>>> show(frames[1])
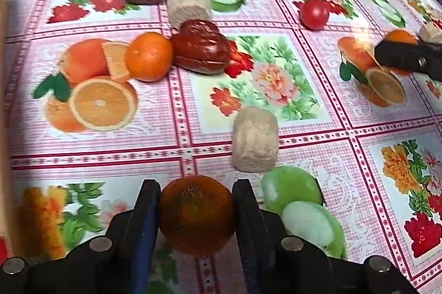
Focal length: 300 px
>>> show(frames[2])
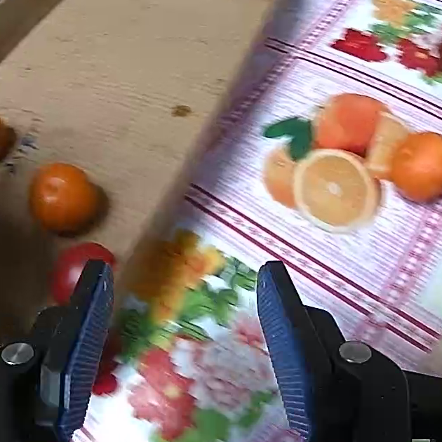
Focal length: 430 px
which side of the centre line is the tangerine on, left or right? Left.
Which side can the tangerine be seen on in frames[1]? Left.
